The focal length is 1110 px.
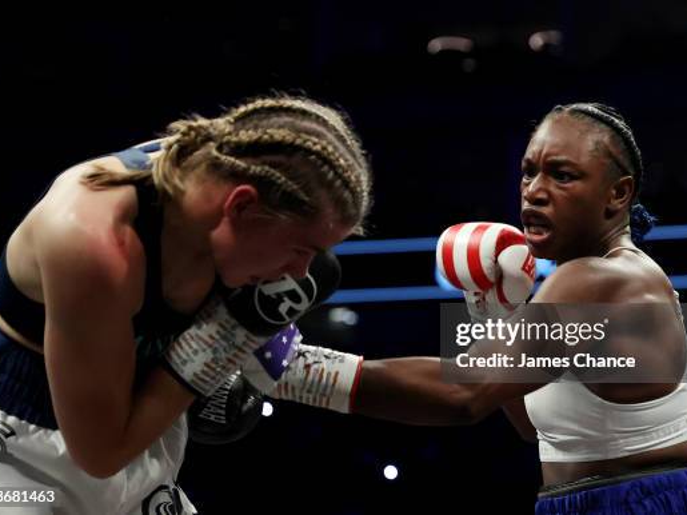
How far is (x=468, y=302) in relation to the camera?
2.36 meters

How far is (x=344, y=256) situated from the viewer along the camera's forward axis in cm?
434

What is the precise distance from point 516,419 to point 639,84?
2.53 metres

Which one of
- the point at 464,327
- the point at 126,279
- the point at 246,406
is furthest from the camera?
the point at 464,327

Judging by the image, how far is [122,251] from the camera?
158cm

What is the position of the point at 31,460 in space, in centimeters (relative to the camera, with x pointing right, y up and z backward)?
(-49, -32, -174)

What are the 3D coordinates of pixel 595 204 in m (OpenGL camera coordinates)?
(0.50, 0.10, -2.19)

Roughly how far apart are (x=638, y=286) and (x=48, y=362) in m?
1.08

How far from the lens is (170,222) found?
1.67 m

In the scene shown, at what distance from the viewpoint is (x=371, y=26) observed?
5.35 m

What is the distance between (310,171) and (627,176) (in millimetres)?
870

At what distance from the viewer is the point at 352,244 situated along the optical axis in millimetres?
4246

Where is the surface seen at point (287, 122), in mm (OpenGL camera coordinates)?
(-83, 201, -1653)

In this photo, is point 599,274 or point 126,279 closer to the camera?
point 126,279

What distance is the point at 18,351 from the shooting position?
1.75 meters

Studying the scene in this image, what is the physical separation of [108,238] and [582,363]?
37.7 inches

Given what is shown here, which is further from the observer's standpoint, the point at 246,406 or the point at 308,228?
the point at 246,406

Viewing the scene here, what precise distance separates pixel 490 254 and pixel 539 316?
27cm

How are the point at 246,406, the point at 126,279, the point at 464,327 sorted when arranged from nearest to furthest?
the point at 126,279, the point at 246,406, the point at 464,327

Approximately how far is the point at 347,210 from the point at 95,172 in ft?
1.25

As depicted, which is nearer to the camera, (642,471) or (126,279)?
(126,279)

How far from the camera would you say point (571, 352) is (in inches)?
81.5

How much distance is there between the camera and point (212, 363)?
1.69m
